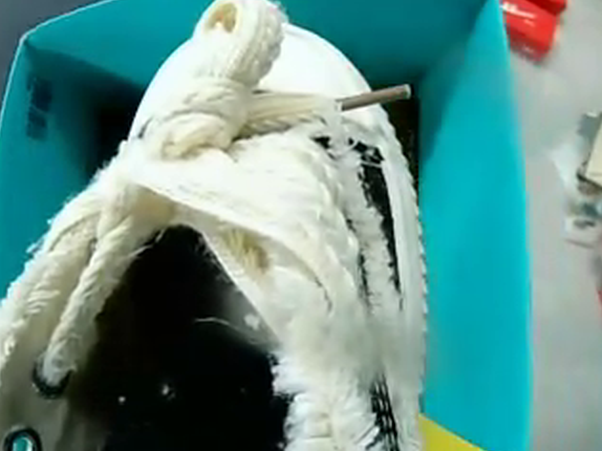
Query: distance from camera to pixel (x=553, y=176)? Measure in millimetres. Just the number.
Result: 1065
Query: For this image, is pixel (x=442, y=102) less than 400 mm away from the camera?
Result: Yep
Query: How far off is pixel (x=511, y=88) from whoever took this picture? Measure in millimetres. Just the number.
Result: 173
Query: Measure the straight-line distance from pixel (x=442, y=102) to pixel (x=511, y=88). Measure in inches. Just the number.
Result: 3.3
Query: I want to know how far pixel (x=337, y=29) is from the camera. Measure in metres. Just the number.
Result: 0.240
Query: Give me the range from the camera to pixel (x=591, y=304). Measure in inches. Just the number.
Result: 39.8
